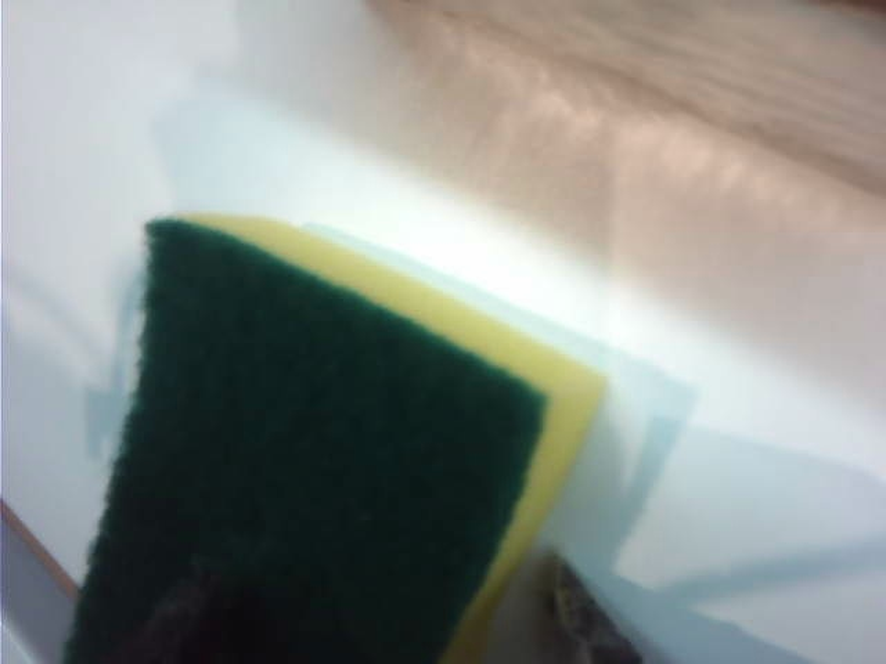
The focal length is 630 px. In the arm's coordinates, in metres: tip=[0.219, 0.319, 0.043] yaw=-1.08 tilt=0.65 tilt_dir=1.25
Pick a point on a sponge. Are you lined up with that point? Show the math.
Sponge: pixel (349, 448)
Spot straight below the gripper: (392, 574)
Error right in the image ≈ -0.003 m
Error up in the image ≈ 0.020 m
Image right, in the arm's axes = (cos(yaw), sin(yaw)) = (cos(-1.08), sin(-1.08)) = (0.471, -0.882)
Image up, in the arm's axes = (-sin(yaw), cos(yaw)) = (0.882, 0.471)
Move = error right · image right + error up · image up = -0.003 · (0.471, -0.882) + 0.020 · (0.882, 0.471) = (0.016, 0.012) m
New position = tip + move = (0.219, 0.319) + (0.016, 0.012) = (0.235, 0.331) m
Length of the move = √(0.016² + 0.012²) = 0.02000 m
Lined up (within 0.02 m)? 0.02000 ≥ 0.02, so no
